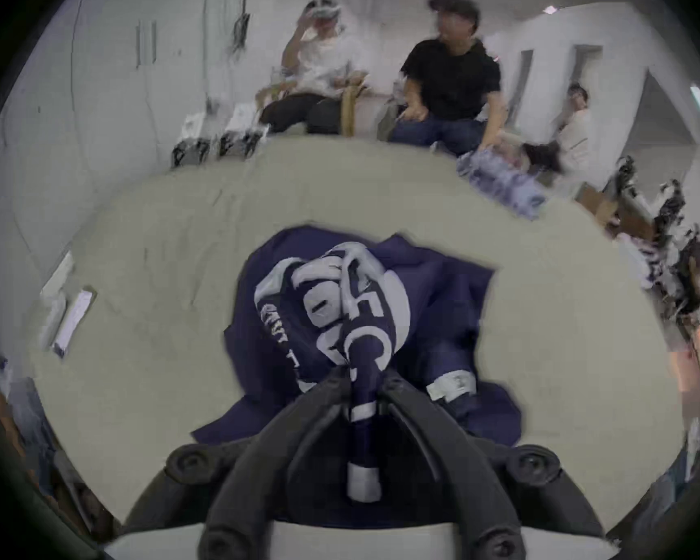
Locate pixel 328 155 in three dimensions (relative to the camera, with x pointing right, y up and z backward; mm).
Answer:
(-78, 414, -702)

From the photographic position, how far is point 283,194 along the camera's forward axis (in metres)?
0.500

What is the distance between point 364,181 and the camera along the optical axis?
1.871 feet

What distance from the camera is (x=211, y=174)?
0.591m

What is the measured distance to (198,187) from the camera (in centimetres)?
53.0

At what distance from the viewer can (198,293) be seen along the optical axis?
0.998 feet

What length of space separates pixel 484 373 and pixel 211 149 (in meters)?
0.984

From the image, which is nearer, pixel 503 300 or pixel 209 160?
pixel 503 300

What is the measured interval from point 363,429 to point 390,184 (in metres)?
0.582

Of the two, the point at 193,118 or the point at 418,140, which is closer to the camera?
the point at 193,118

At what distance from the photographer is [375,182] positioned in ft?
1.873

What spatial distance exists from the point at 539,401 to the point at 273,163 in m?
0.837

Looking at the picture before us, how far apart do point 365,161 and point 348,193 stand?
252mm

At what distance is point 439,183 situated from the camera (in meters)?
0.610

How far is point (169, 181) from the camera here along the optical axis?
1.913ft

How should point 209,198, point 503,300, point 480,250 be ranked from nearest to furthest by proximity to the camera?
point 503,300 < point 480,250 < point 209,198

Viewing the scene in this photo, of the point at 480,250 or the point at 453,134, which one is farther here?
the point at 453,134

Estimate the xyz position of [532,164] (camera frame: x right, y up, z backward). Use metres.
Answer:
(1.597, 1.024, -1.445)

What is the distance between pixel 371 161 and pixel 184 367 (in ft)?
2.371

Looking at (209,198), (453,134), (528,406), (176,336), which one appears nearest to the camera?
(528,406)

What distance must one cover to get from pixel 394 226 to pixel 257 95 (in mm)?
1352

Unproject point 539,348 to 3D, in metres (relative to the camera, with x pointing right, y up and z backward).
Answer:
(0.290, -0.109, -0.267)

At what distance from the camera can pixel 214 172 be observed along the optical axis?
0.606 meters
